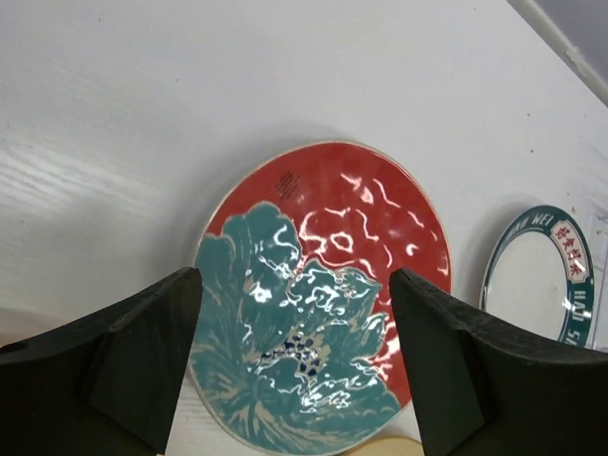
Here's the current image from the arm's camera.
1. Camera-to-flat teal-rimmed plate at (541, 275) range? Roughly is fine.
around 0.41 m
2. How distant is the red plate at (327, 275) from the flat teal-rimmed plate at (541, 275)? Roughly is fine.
around 0.28 m
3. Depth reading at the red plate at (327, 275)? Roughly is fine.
around 0.28 m
